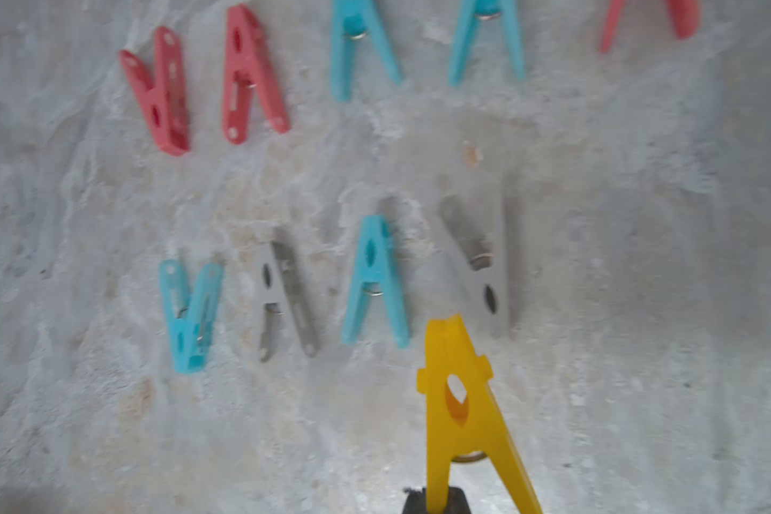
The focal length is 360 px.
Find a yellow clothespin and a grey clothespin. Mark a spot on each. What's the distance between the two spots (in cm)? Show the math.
Yellow clothespin: pixel (454, 438), depth ~ 8.8 cm
Grey clothespin: pixel (279, 291), depth ~ 17.2 cm
Gap in the image plane ~ 8.6 cm
Depth gap = 17.2 - 8.8 = 8.4 cm
Straight-line distance = sqrt(gap in the image plane**2 + depth gap**2) = sqrt(8.6**2 + 8.4**2) = 12.0 cm
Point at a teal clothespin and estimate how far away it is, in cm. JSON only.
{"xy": [189, 311], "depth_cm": 19.0}
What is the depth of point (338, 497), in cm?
18.5
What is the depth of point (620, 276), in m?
0.143
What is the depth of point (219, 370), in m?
0.200
